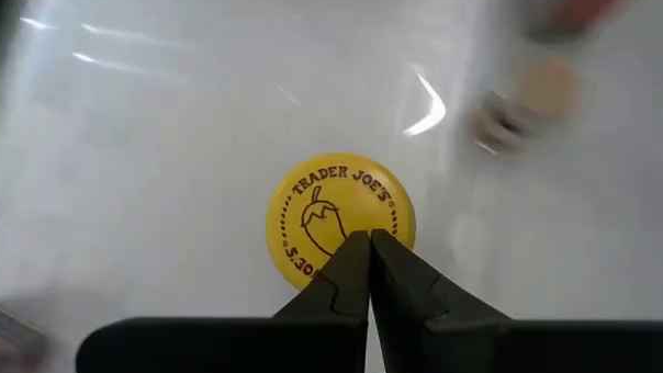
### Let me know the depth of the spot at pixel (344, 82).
0.226 m

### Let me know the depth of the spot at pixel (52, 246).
0.235 m

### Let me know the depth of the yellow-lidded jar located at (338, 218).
0.112 m

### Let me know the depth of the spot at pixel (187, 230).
0.227 m

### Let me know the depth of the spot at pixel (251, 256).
0.221 m

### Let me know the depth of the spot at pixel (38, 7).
0.253 m

